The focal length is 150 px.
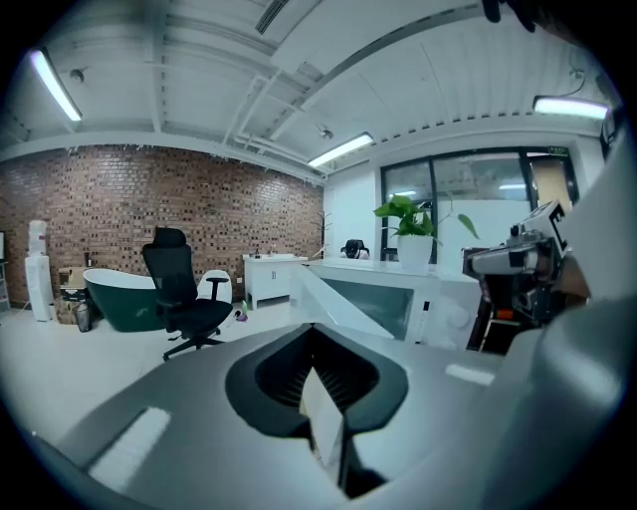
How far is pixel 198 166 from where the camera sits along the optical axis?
1774 millimetres

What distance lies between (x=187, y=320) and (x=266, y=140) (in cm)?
251.4

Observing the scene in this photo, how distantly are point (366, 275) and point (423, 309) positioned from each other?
0.483 ft

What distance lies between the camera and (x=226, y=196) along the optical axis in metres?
2.122

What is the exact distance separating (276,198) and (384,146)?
2202 mm

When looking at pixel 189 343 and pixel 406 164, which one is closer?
pixel 189 343

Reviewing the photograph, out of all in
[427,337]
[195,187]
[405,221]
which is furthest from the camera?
[195,187]

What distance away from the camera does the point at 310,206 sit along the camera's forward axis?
324.9cm

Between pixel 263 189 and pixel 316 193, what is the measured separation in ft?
4.207

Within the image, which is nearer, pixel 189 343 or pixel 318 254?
pixel 189 343

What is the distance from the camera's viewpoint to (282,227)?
2834 millimetres

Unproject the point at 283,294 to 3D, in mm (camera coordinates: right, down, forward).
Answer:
(-542, 693, 2421)

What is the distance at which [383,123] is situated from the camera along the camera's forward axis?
172.6 centimetres

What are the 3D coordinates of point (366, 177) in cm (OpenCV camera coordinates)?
(99.0, -145.8, 265.8)

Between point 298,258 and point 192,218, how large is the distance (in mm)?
1798

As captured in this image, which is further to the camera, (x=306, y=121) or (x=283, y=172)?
(x=283, y=172)

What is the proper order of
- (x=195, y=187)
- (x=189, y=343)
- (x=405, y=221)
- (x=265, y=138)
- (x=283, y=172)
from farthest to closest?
(x=283, y=172), (x=265, y=138), (x=195, y=187), (x=189, y=343), (x=405, y=221)

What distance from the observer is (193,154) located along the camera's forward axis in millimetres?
1690

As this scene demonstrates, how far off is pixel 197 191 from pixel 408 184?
349.1 centimetres

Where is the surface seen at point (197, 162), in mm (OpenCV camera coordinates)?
(-1821, -1390, 1756)

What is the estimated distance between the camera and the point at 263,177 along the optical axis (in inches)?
98.96

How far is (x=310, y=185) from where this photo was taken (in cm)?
322.7

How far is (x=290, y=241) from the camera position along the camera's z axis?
2968 millimetres
